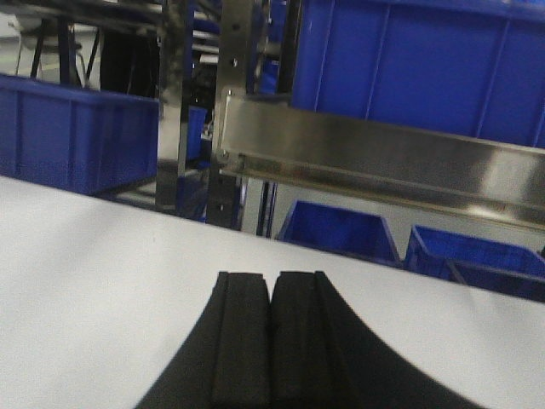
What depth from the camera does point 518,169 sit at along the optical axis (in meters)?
0.504

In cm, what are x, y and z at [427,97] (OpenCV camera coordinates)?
(19.3, -11.4, 51.9)

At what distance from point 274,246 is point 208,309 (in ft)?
1.537

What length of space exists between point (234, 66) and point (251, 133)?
156mm

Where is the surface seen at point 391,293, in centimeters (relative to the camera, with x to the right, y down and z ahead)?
(14.1, 12.1, 49.5)

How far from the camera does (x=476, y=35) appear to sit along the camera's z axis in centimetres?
49.2

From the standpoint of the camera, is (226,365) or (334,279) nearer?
(226,365)

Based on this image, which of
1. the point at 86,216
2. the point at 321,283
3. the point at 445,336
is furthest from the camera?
the point at 86,216

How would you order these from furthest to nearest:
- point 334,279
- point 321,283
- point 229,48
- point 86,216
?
point 229,48, point 86,216, point 334,279, point 321,283

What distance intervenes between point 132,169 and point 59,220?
13.07 inches

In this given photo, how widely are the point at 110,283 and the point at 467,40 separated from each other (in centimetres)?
48.3

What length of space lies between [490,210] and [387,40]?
248 millimetres

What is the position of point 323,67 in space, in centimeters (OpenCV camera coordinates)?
(6.6, -15.4, 53.1)

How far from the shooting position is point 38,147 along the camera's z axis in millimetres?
725

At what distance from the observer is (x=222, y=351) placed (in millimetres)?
81

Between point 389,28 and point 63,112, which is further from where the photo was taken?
point 63,112

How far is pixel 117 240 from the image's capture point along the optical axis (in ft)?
1.710

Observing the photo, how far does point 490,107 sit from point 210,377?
53.2cm

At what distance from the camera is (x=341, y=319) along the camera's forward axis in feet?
0.289

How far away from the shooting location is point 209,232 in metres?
0.574

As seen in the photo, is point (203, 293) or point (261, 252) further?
point (261, 252)

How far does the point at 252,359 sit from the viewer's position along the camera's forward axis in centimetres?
7.9

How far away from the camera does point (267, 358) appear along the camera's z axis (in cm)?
8.1
